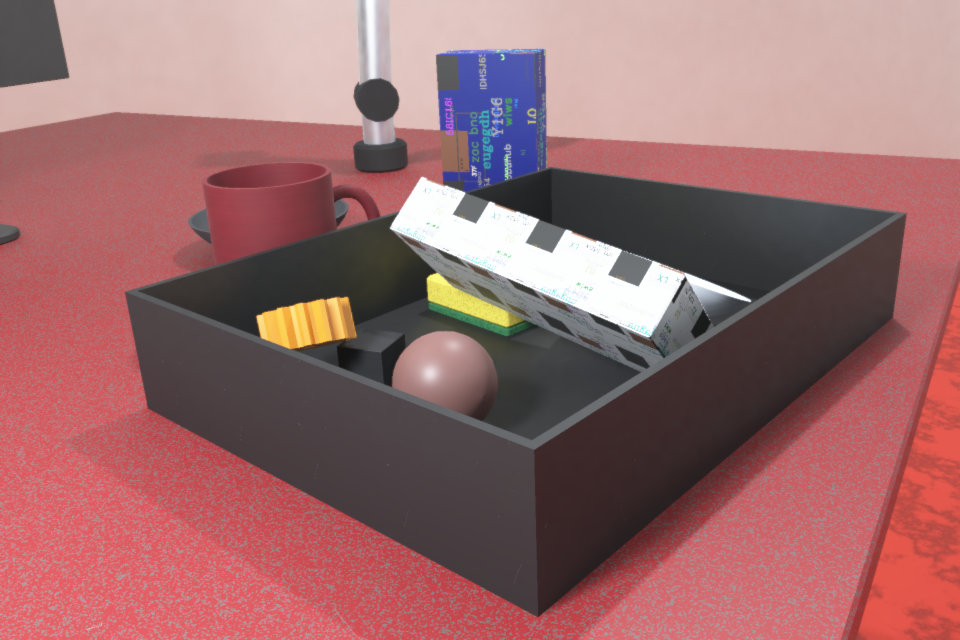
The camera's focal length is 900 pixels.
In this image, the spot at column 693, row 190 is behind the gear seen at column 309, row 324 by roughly 195 mm.
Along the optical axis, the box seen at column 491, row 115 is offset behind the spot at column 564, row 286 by 318 mm.
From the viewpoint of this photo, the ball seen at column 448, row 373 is 456 mm away.
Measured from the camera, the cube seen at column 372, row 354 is 526 mm away.
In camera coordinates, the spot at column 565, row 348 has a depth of 592 mm.
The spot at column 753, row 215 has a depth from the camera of 668 mm.
